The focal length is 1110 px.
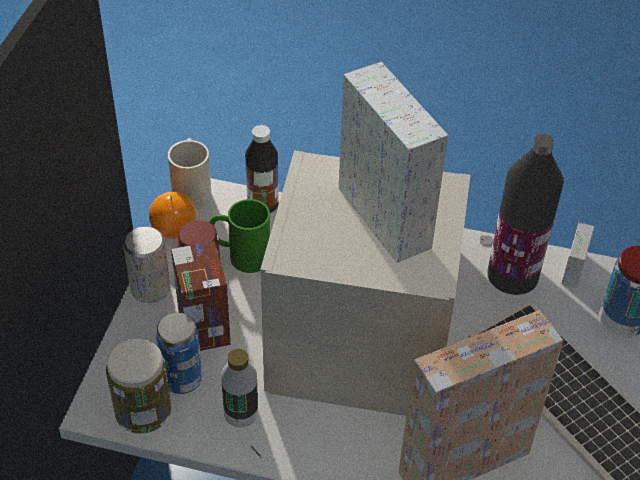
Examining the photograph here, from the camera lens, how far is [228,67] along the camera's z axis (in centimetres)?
356.8

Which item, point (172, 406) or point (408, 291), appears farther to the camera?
point (172, 406)

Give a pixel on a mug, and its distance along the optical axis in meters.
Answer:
(246, 239), 1.826 meters

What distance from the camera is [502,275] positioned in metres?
1.846

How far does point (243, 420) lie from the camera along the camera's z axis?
1668mm

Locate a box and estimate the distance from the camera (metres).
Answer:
[479,401], 1.465 metres

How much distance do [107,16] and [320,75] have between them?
2.538 ft

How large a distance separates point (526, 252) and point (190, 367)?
567 mm

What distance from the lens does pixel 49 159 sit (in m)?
1.748

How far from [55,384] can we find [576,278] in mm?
925

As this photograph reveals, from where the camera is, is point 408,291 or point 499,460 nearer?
point 408,291

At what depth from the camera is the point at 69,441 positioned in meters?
2.099

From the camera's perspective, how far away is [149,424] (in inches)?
64.99

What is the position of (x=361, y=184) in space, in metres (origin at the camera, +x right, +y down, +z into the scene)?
(0.057, -0.077, 1.538)

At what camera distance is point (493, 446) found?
158.3 cm

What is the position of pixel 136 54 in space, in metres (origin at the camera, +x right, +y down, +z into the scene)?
(-0.595, -0.602, 3.603)

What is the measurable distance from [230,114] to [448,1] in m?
0.939

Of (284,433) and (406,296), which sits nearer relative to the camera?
(406,296)

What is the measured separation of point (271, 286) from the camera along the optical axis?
1530 mm
